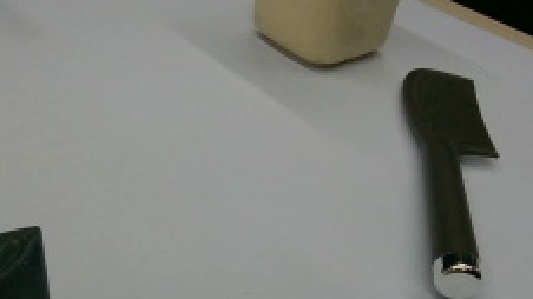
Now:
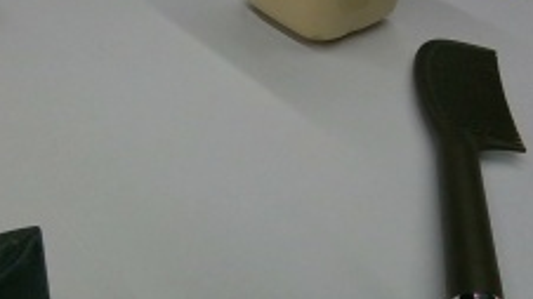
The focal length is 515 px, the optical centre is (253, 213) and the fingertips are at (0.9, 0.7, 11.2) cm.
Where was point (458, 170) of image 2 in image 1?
[441, 168]
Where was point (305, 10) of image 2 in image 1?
[308, 37]
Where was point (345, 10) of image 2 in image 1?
[343, 39]
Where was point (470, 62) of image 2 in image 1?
[451, 87]
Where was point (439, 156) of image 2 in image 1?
[425, 157]
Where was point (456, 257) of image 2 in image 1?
[439, 229]
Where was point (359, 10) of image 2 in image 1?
[355, 40]
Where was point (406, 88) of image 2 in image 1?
[396, 105]
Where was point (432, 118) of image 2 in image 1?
[418, 129]
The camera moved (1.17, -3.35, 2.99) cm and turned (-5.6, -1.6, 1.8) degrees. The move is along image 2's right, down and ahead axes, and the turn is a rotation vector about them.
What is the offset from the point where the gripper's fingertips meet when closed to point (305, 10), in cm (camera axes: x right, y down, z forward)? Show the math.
Same point in image 1: (308, 37)
Lens distortion: small
Corrected for the turn = (308, 37) rotated by (5.6, 1.6, -1.8) degrees = (318, -24)
Shift in y = -24 - 10 = -34 px
Pixels from centre = -24 - 213 = -237 px
Depth = (focal length * move down - pixels from centre * move ahead) / shift = (515 * (-3.35) - (-237) * 2.99) / (-34) = (-1725.25 - (-708.63)) / (-34) = -1016.62 / (-34) = 29.9 cm
Right of the camera = (x - centre x) * depth / focal length = (305 - 253) * 29.9 / 515 = 3.0 cm
Down from the camera = (y - centre y) * depth / focal length = (10 - 213) * 29.9 / 515 = -11.8 cm
Offset = (right, down, depth) - fingertips = (3.0, -11.8, 29.9) - (0.9, 0.7, 11.2) = (2.1, -12.5, 18.7) cm
Between the fingers? no
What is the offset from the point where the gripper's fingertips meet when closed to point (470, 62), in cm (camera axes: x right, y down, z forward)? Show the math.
Same point in image 1: (451, 87)
Lens distortion: small
Corrected for the turn = (451, 87) rotated by (5.6, 1.6, -1.8) degrees = (469, 24)
Shift in y = 24 - 62 = -38 px
Pixels from centre = 24 - 213 = -189 px
Depth = (focal length * move down - pixels from centre * move ahead) / shift = (515 * (-3.35) - (-189) * 2.99) / (-38) = (-1725.25 - (-565.11)) / (-38) = -1160.14 / (-38) = 30.5 cm
Right of the camera = (x - centre x) * depth / focal length = (470 - 253) * 30.5 / 515 = 12.9 cm
Down from the camera = (y - centre y) * depth / focal length = (62 - 213) * 30.5 / 515 = -8.9 cm
Offset = (right, down, depth) - fingertips = (12.9, -8.9, 30.5) - (0.9, 0.7, 11.2) = (12.0, -9.6, 19.3) cm
Between the fingers? no
